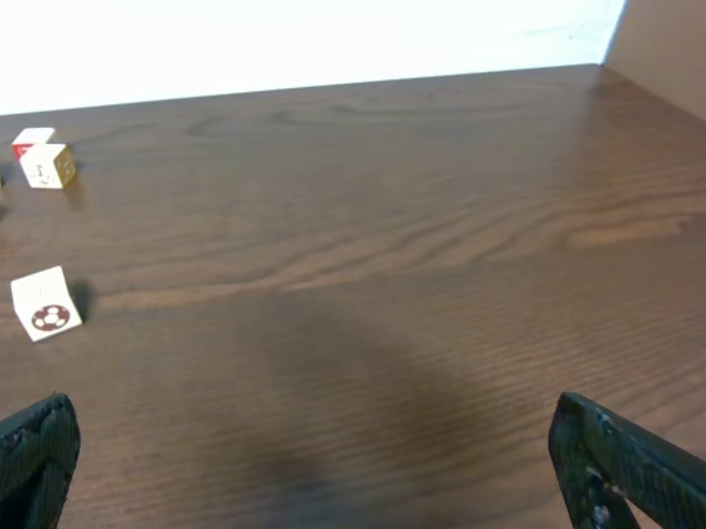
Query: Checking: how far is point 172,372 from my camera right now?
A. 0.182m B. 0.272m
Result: B.
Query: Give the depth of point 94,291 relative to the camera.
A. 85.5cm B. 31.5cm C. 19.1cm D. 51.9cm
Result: B.
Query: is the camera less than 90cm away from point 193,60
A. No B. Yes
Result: B.
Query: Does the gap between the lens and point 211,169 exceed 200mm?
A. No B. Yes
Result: B.
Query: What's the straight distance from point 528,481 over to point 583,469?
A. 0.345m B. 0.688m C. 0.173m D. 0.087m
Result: C.
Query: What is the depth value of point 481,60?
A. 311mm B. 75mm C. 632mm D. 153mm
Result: C.
